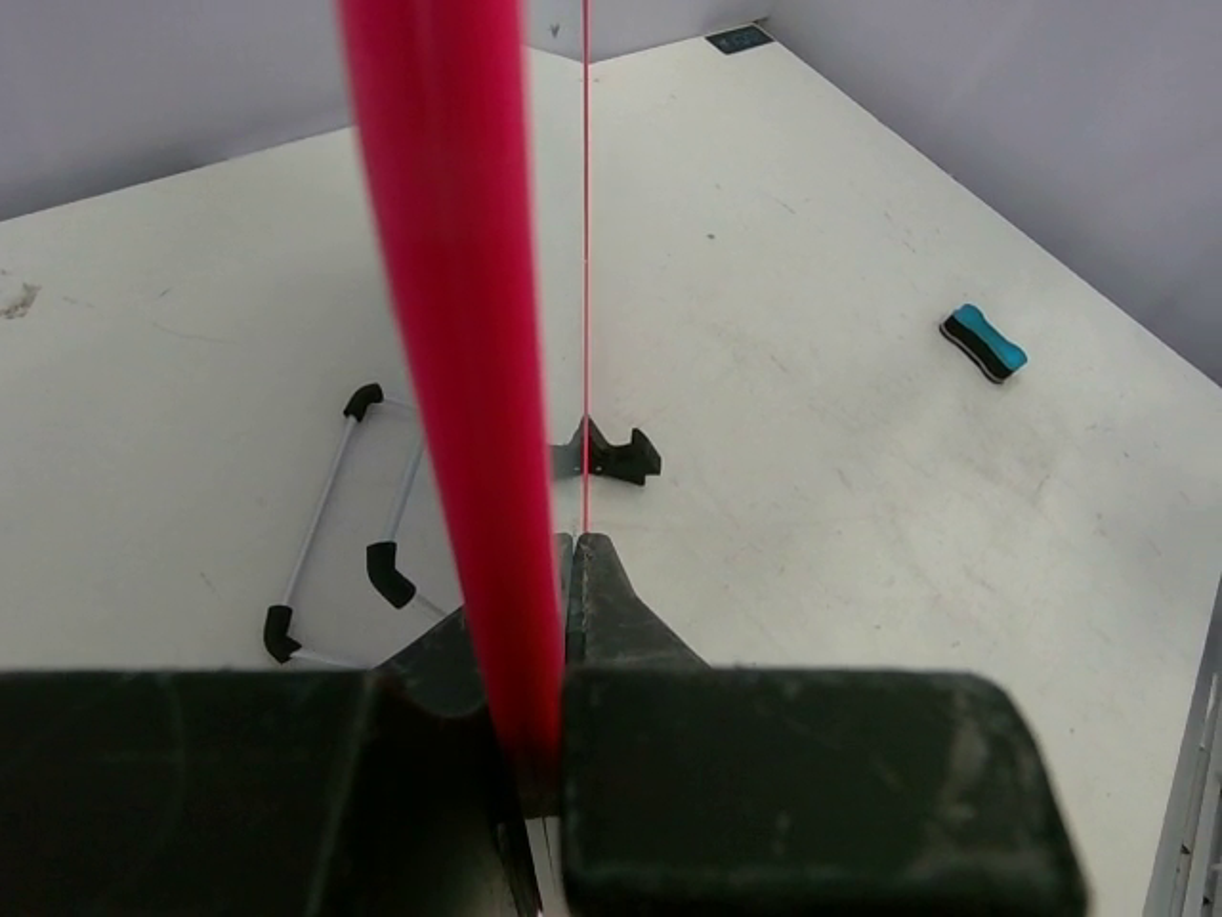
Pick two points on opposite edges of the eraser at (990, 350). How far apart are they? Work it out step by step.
Actual span ≈ 7.0 cm
Endpoints: (953, 312), (1012, 372)
Apparent span = √((1012 - 953)² + (372 - 312)²) = 84 px
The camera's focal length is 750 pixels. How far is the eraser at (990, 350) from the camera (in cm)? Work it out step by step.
Distance = focal length × actual span / apparent span = 750 × 7.0 / 84 = 62.5 cm
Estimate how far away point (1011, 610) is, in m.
0.50
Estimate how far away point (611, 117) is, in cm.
66.9
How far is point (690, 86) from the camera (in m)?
0.75
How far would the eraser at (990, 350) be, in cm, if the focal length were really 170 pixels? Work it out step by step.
Distance = focal length × actual span / apparent span = 170 × 7.0 / 84 = 14.2 cm
